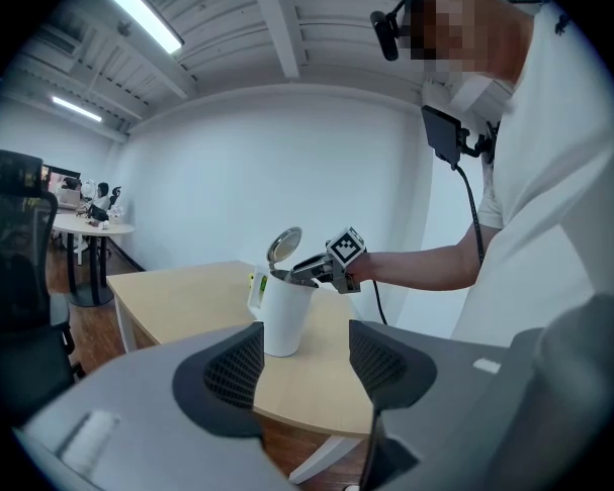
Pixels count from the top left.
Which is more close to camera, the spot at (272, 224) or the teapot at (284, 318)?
the teapot at (284, 318)
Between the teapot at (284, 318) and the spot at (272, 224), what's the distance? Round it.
about 41 in
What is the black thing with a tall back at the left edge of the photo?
It is an office chair.
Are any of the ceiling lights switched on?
Yes, they are on.
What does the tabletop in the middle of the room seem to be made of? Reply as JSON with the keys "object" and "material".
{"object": "tabletop", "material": "wood"}
